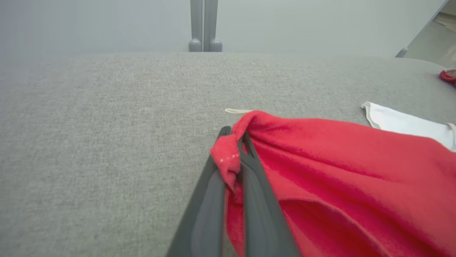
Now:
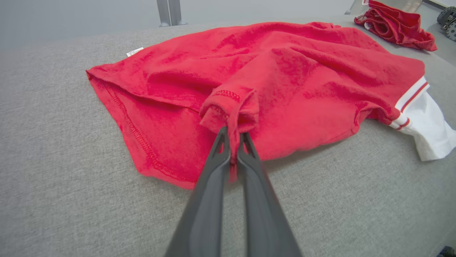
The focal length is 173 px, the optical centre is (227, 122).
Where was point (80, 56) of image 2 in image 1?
[56, 93]
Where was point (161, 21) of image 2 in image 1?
[193, 37]
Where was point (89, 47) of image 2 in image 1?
[76, 78]
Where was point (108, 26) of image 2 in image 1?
[133, 37]
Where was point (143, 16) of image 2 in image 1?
[174, 31]
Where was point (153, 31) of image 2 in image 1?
[172, 62]
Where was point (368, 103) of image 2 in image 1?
out of view
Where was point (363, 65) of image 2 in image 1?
out of view
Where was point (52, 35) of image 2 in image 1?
[71, 39]
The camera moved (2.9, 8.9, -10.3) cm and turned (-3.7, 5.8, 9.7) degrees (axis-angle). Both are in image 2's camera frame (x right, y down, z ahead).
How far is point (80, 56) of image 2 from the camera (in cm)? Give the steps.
Same point in image 1: (56, 93)
Lens distortion: too large to triangulate
Estimated depth ≈ 24.7 cm
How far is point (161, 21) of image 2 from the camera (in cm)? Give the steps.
Same point in image 1: (193, 37)
Lens distortion: small
With the camera's turn undone = (193, 37) rotated by (3.7, -5.8, -9.7) degrees = (157, 29)
Disparity in y = 29 − 21 = 8 px, too small to triangulate
Estimated depth ≈ 60.7 cm
